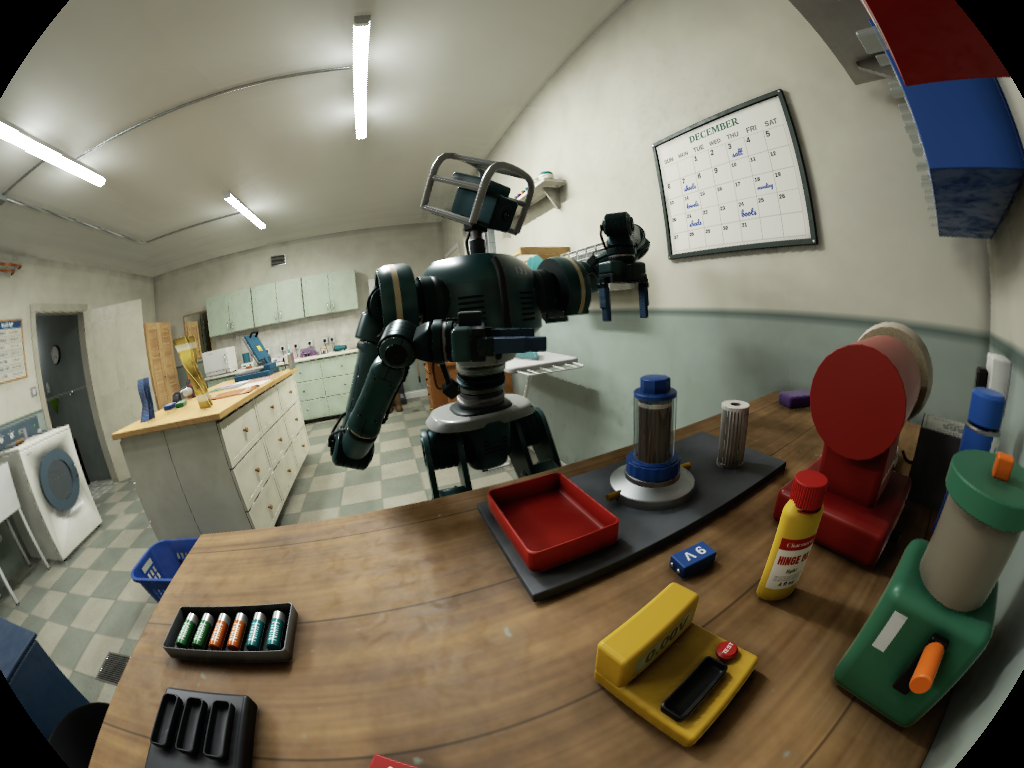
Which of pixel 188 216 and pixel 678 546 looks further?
pixel 188 216

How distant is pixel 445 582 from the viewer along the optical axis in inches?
13.16

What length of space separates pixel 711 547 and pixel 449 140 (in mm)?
3014

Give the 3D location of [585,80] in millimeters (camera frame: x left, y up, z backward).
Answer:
(-374, 1544, -1303)

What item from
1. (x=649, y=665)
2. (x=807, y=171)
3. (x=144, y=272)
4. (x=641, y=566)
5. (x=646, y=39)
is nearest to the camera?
(x=649, y=665)

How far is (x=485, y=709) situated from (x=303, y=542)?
1.137ft

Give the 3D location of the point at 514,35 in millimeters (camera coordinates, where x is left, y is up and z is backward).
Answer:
(-12, 1740, -1151)

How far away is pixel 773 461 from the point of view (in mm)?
456

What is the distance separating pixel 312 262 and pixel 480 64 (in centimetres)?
395.1

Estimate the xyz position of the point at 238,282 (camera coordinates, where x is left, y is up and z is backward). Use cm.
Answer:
(396.9, 147.3, -390.6)

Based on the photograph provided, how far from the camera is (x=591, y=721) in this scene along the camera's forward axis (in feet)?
0.54

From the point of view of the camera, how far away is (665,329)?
1.30 m

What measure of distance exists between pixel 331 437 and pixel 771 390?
3.910ft

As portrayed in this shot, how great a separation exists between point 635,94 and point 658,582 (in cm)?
165.0

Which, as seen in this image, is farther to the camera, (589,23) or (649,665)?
(589,23)

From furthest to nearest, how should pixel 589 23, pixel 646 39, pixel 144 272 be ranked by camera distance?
1. pixel 144 272
2. pixel 589 23
3. pixel 646 39

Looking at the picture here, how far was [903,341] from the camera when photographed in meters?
0.26

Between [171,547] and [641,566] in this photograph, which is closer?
[641,566]

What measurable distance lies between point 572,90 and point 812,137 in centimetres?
136.6

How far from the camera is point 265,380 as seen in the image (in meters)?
2.25

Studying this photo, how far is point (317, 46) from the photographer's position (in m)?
0.94

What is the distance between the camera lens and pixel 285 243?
4083mm

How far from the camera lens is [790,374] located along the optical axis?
0.81m
